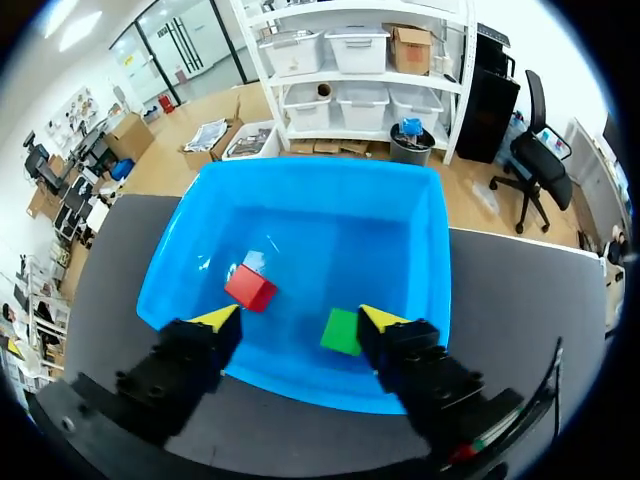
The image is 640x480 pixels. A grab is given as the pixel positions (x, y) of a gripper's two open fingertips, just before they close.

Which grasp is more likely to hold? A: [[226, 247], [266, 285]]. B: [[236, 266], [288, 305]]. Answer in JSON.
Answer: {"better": "B", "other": "finger_hits_object"}

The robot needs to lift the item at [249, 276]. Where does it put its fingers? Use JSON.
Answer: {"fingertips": [[232, 301], [280, 278]]}

